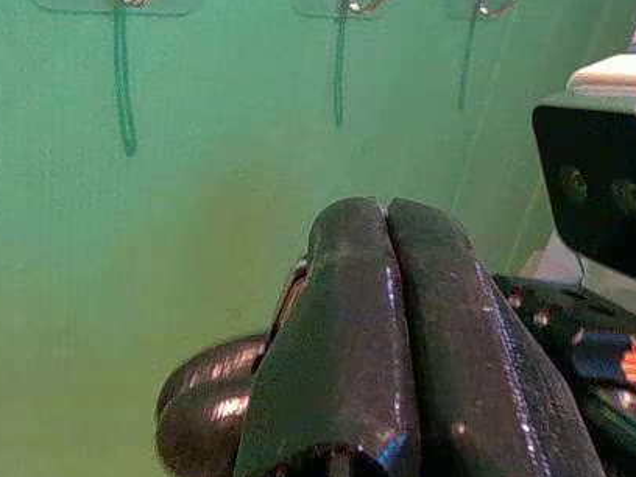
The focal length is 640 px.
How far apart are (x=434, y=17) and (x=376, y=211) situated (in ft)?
0.770

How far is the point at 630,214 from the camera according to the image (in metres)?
0.133

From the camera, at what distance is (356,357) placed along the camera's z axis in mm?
64

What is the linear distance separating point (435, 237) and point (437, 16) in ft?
0.808

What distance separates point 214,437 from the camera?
11.0 centimetres

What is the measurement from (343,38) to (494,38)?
0.122 meters

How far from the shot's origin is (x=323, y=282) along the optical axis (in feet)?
0.246

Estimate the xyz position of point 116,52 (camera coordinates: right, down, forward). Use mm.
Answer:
(-62, -57, 193)

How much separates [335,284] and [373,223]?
1.7 cm

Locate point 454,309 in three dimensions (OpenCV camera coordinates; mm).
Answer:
(14, 7, 68)

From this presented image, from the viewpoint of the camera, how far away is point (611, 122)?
12.8cm

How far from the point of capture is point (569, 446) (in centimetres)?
6.1

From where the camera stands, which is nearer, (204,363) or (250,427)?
(250,427)

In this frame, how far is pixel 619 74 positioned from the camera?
139mm

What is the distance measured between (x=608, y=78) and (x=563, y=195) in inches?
1.13

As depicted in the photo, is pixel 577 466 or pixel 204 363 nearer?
pixel 577 466

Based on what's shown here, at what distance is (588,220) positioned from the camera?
14.5 cm

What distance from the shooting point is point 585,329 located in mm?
130

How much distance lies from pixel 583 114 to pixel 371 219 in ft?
0.232

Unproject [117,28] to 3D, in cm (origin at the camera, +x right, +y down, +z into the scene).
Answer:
(-6.1, -6.4, 19.0)
